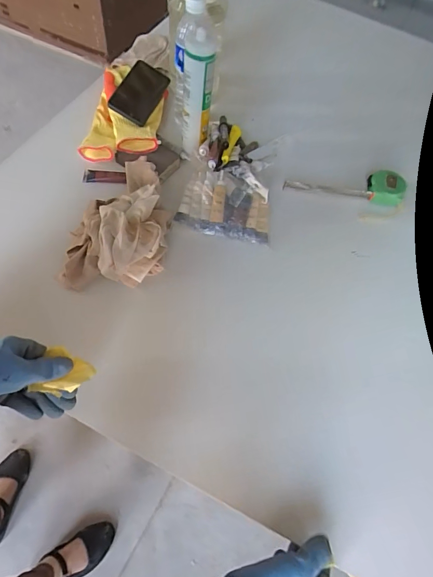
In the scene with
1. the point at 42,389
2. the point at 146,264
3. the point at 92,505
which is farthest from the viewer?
the point at 92,505

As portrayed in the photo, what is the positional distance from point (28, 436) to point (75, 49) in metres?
1.96

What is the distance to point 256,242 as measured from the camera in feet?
2.15

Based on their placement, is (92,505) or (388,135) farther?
(92,505)

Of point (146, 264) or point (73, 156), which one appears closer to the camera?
point (146, 264)

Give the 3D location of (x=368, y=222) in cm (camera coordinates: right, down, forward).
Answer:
(28.6, -12.3, 71.3)

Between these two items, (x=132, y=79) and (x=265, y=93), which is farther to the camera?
(x=265, y=93)

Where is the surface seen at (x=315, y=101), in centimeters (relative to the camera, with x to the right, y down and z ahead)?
(23.2, -44.0, 89.4)

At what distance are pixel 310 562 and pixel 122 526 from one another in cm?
89.2

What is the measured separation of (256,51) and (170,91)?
32.3 cm

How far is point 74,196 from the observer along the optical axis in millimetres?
669

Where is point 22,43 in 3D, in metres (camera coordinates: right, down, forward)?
(-1.112, -1.403, 2.181)

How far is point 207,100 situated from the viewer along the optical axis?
0.64 m

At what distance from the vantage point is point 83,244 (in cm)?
60.3

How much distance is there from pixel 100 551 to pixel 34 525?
212mm

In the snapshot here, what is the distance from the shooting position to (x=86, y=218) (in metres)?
0.62

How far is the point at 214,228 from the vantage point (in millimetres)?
644

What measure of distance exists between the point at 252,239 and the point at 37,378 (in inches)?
15.62

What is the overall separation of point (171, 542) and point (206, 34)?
3.955 ft

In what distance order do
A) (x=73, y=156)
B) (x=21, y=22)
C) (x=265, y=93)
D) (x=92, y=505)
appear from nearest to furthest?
1. (x=73, y=156)
2. (x=265, y=93)
3. (x=92, y=505)
4. (x=21, y=22)

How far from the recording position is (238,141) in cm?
76.5

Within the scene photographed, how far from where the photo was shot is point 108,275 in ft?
1.90

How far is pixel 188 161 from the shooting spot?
0.73 meters
